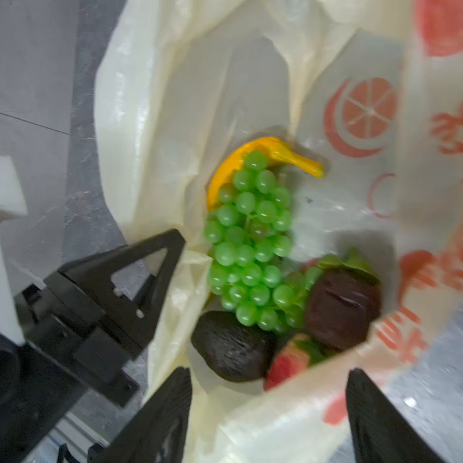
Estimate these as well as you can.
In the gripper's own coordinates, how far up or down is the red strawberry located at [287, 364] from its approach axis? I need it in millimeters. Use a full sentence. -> The up/down offset of the red strawberry located at [287, 364] from the tool axis, in the tool frame, is 86mm down.
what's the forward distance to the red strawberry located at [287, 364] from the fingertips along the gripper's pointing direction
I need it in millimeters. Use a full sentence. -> Measured along the approach axis, the fingertips are short of the red strawberry located at [287, 364] by 72mm.
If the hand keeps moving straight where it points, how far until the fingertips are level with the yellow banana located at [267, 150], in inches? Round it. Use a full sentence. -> The yellow banana located at [267, 150] lies ahead of the gripper tips, along the gripper axis, by 7in.
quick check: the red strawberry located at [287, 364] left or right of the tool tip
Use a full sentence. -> The side of the gripper that the red strawberry located at [287, 364] is on is the right.
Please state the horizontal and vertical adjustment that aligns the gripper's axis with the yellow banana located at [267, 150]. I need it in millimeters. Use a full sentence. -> To center the yellow banana located at [267, 150] on the tool axis, the gripper moves 1mm right and 44mm up.
